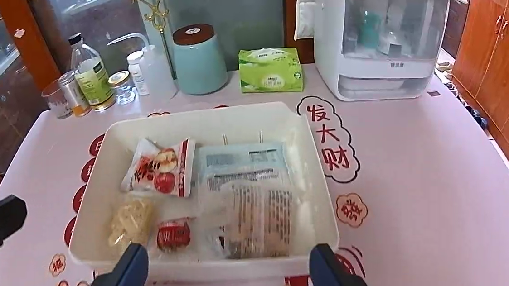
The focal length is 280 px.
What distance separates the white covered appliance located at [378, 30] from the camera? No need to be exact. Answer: About 15 in.
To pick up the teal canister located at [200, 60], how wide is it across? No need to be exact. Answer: About 4 in.
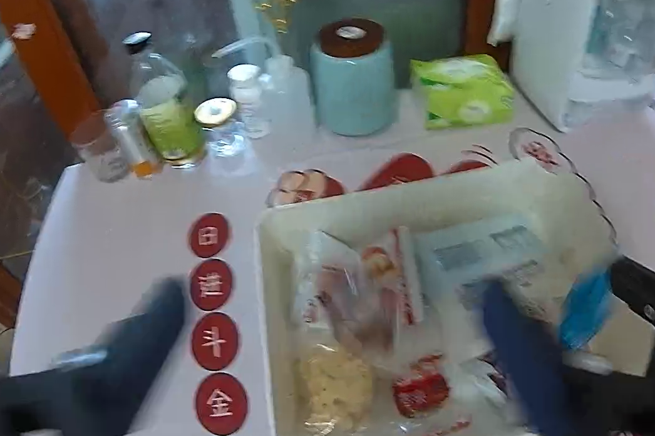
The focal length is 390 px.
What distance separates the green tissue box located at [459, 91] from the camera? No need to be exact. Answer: About 19 in.
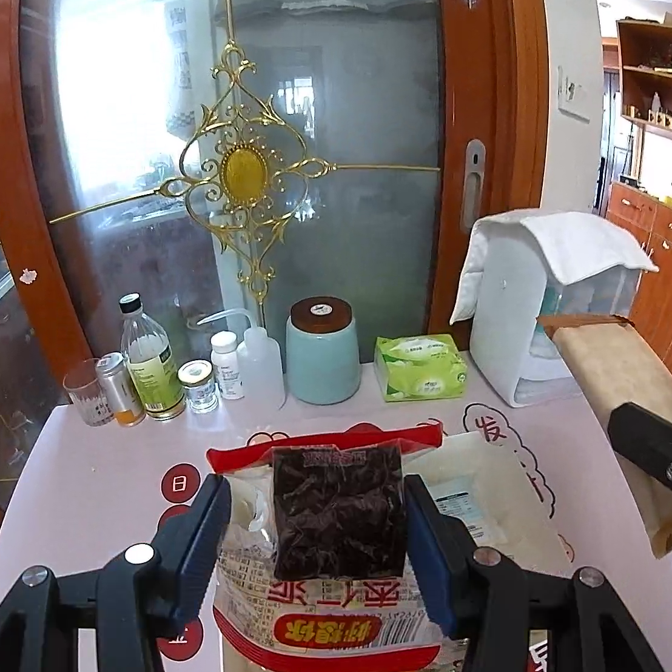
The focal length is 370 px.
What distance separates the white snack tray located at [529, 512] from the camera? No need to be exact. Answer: About 12 in.
